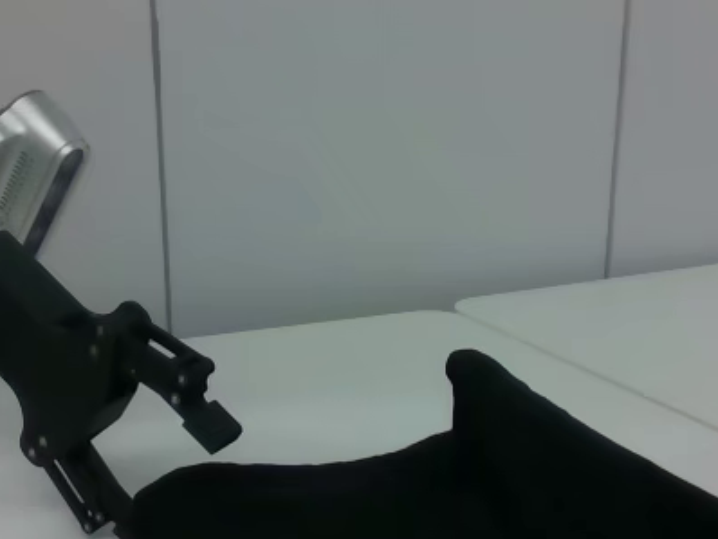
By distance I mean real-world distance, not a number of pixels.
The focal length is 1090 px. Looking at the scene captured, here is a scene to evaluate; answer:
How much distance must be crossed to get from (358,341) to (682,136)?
379mm

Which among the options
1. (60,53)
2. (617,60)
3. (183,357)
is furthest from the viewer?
(617,60)

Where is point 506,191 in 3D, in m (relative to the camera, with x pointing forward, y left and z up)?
(0.919, -0.122, 0.064)

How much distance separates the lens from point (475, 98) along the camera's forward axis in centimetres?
89.0

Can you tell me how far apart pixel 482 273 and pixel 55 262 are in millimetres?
354

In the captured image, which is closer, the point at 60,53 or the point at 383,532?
the point at 383,532

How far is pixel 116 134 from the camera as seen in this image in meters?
0.789

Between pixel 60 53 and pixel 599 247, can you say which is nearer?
pixel 60 53

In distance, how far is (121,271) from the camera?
2.659 feet

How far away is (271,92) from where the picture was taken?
2.708 feet

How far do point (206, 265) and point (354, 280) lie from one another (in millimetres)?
125

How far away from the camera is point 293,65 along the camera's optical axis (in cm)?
82.7

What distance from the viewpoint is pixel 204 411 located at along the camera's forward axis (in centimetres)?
45.7

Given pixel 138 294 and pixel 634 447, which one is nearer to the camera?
pixel 634 447

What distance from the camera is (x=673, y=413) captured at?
64.0 centimetres

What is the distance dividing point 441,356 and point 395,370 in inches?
1.74

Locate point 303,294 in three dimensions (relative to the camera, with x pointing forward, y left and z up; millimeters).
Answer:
(870, 44, -20)

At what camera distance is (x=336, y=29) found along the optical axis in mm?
834

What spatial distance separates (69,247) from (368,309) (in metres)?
0.247

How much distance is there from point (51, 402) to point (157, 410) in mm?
189

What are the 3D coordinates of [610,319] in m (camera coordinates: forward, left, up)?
(0.836, -0.190, -0.038)

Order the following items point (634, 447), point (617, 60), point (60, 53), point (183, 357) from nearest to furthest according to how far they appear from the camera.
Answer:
1. point (183, 357)
2. point (634, 447)
3. point (60, 53)
4. point (617, 60)

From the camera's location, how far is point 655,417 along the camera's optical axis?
63.3cm
